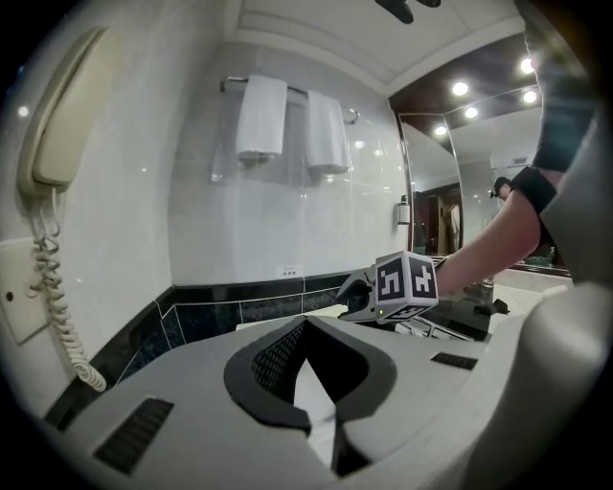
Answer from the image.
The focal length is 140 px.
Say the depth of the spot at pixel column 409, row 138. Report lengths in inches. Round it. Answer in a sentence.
In this image, the depth of the spot at pixel column 409, row 138 is roughly 30 inches.
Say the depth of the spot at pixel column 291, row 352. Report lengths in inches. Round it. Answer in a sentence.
In this image, the depth of the spot at pixel column 291, row 352 is roughly 3 inches.
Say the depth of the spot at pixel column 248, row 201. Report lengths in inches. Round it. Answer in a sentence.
In this image, the depth of the spot at pixel column 248, row 201 is roughly 17 inches.
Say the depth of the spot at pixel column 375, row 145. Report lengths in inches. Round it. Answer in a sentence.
In this image, the depth of the spot at pixel column 375, row 145 is roughly 26 inches.
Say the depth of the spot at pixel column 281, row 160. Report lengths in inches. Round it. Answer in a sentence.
In this image, the depth of the spot at pixel column 281, row 160 is roughly 19 inches.
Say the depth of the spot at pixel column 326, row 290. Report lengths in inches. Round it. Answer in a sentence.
In this image, the depth of the spot at pixel column 326, row 290 is roughly 23 inches.
